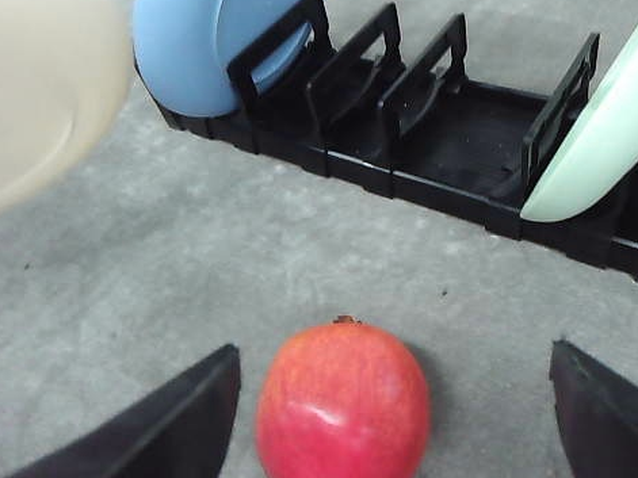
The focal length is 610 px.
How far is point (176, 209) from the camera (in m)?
0.440
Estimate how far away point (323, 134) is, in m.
0.413
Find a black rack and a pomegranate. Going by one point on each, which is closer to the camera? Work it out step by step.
Black rack: pixel (463, 150), depth ≈ 42.0 cm
Pomegranate: pixel (343, 415), depth ≈ 24.4 cm
Compare the depths: 24.4 < 42.0
Closer: pomegranate
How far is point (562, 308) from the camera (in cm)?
33.3
